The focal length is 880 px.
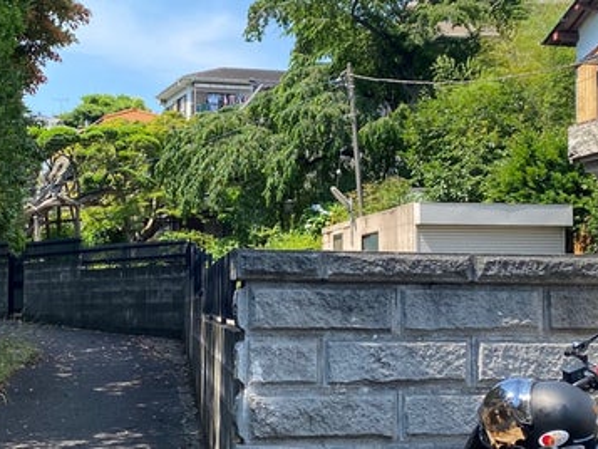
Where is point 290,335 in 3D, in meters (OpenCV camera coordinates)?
(-0.04, 0.49, 3.91)

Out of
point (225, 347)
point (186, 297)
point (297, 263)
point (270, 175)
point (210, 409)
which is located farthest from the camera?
point (270, 175)

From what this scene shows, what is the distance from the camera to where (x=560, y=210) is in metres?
14.8

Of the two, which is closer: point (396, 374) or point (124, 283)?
point (396, 374)

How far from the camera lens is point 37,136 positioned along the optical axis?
26.8m

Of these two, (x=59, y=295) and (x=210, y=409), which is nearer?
(x=210, y=409)

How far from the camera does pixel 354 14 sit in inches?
1070

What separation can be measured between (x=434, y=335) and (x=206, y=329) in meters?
3.53

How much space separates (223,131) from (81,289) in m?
12.1

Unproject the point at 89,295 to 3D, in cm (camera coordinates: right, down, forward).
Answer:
(-434, 148, 1793)

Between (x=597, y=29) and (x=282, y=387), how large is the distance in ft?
73.5

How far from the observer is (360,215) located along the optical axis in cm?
2157

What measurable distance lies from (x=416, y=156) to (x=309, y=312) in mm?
19914

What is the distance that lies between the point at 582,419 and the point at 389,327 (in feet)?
3.59

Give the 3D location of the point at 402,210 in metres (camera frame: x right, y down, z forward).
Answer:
(1.86, -0.26, 16.11)

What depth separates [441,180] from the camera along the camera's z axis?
844 inches

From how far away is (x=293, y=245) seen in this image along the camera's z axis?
899 inches

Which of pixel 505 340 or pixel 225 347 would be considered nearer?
pixel 505 340

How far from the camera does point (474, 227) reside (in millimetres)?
15449

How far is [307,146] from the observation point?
26.5 m

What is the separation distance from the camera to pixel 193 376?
10.2 m

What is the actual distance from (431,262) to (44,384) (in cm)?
736

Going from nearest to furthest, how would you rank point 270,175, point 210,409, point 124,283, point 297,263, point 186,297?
point 297,263 < point 210,409 < point 186,297 < point 124,283 < point 270,175
